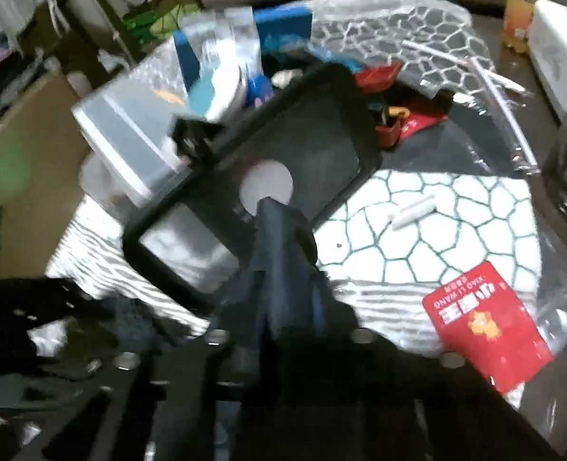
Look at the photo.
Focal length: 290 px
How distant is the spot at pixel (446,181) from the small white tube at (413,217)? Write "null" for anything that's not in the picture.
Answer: approx. 46 mm
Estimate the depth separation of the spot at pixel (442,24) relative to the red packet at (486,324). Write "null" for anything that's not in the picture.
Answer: approx. 149 mm
